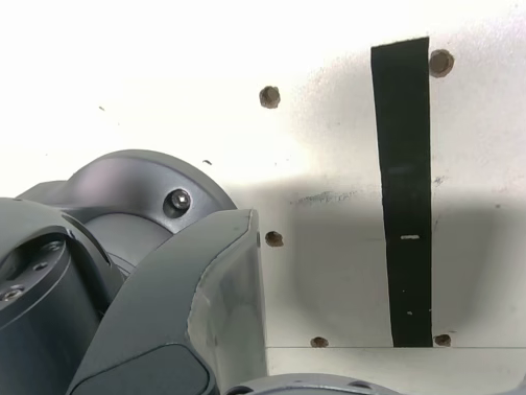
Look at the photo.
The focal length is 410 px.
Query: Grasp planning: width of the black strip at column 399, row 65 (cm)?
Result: The black strip at column 399, row 65: about 2.0 centimetres.
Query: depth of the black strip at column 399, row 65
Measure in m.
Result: I'd estimate 0.149 metres.
